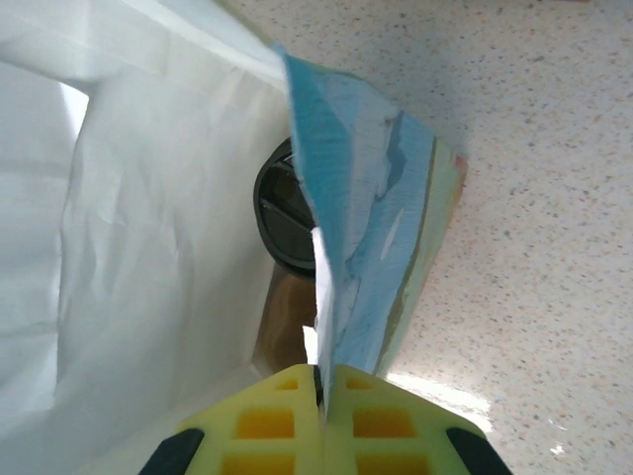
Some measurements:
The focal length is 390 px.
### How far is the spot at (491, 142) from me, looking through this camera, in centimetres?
29.4 centimetres.

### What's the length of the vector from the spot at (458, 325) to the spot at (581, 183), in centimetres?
13.8 centimetres.

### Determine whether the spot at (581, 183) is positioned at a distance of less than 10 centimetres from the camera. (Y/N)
N.

